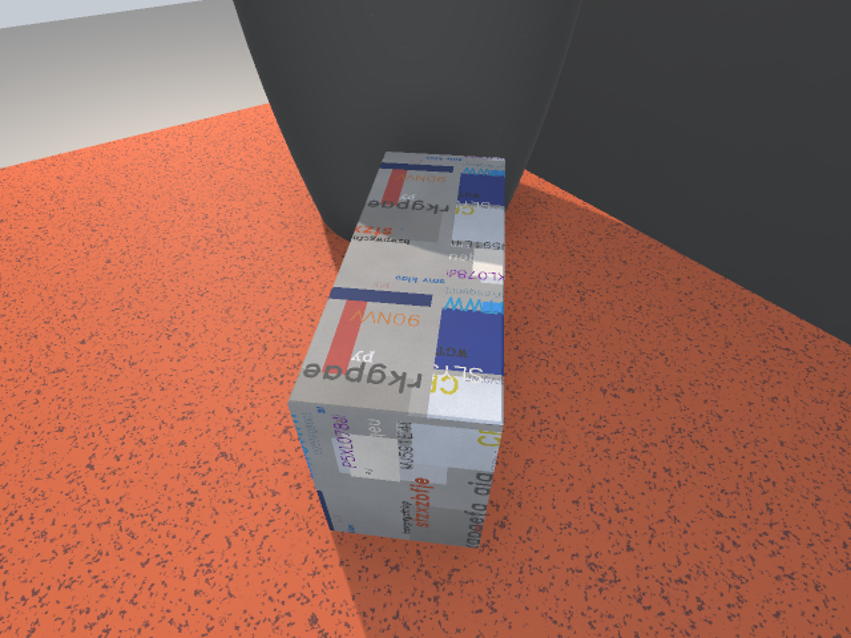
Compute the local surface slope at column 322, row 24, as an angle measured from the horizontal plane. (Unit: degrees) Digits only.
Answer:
87
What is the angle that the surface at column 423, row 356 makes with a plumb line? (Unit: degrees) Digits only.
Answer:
90
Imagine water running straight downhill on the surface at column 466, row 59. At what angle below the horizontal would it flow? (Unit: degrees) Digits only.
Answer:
84
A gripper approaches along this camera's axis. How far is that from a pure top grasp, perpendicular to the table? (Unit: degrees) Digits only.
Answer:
46
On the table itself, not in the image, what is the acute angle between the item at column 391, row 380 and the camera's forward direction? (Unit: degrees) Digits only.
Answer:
7
